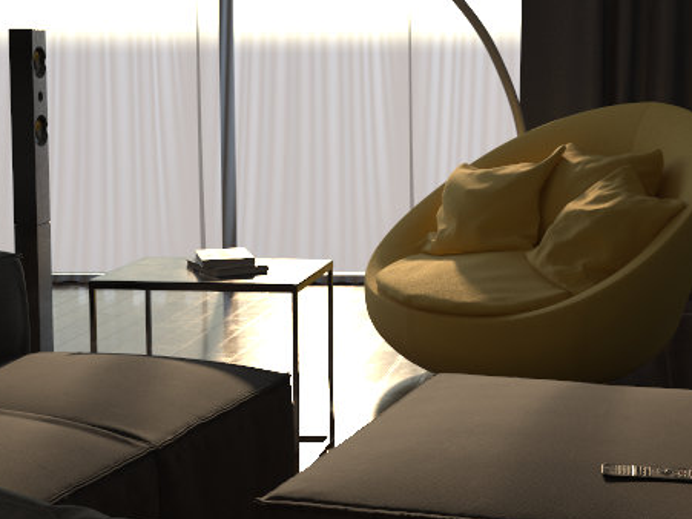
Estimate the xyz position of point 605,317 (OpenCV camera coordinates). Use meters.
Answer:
(0.82, 0.18, 4.22)

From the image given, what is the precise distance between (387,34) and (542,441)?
448 cm

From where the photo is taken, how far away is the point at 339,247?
708cm

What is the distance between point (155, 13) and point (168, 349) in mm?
2107

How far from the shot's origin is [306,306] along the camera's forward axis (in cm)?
650

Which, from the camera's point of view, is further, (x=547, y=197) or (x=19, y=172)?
(x=547, y=197)

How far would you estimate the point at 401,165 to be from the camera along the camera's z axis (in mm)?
6957

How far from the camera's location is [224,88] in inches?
274

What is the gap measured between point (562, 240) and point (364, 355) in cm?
119

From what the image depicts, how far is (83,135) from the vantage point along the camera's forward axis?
7.12 metres

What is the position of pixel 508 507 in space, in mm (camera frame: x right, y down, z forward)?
(286, 434, 2395)

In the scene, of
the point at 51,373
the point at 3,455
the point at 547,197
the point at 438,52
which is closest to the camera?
the point at 3,455

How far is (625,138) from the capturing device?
5.14 metres

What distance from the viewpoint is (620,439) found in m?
2.63

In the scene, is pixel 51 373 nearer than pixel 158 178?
Yes

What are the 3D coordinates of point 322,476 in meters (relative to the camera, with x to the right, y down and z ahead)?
(-0.04, 0.41, 2.60)

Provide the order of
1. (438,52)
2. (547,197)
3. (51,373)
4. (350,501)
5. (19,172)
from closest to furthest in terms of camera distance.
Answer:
1. (350,501)
2. (51,373)
3. (19,172)
4. (547,197)
5. (438,52)

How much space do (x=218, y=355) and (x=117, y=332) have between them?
69 centimetres

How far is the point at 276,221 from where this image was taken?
7.08 m

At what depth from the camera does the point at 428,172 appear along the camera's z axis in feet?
22.8

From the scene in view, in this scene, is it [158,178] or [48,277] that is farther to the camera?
[158,178]

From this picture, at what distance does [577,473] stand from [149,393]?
109cm

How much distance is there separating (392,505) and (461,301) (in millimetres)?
2089
